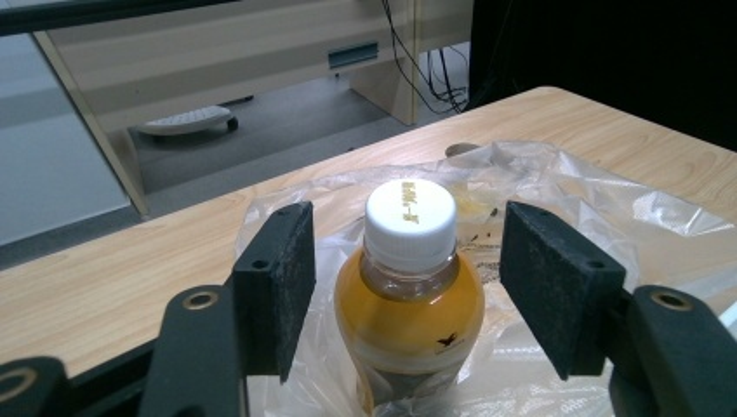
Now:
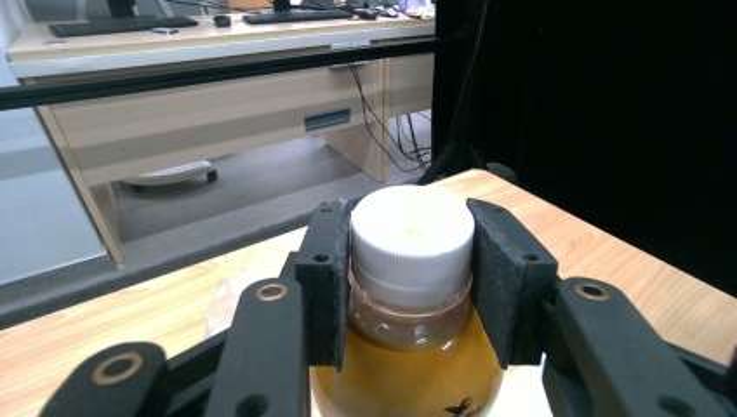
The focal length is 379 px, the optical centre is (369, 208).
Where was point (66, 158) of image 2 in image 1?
[78, 102]
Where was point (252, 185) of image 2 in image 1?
[275, 132]
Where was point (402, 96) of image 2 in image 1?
[435, 27]
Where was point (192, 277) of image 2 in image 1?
[215, 211]
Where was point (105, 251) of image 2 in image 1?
[128, 201]
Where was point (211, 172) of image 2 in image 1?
[231, 120]
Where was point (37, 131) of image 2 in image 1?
[43, 71]
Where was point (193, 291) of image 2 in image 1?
[218, 226]
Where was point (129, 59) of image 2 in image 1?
out of view
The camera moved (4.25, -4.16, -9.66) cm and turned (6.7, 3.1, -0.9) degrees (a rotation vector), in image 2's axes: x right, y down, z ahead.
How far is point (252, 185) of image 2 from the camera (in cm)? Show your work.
Same point in image 1: (275, 132)
Lens distortion: small
Corrected for the turn = (275, 132) rotated by (-6.7, -3.1, 0.9) degrees = (256, 175)
Shift in y = 175 - 185 = -10 px
Pixels from centre = 175 - 208 = -33 px
Depth = (focal length · move down - pixels from centre · move ahead) / shift = (379 · (-4.16) - (-33) · (-9.66)) / (-10) = (-1576.64 - 318.78) / (-10) = -1895.42 / (-10) = 189.5 cm
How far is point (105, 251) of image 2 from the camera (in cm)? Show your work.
Same point in image 1: (128, 201)
Lens distortion: small
Corrected for the turn = (128, 201) rotated by (-6.7, -3.1, 0.9) degrees = (97, 242)
Shift in y = 242 - 251 = -9 px, too small to triangulate
Estimated depth ≈ 133.8 cm
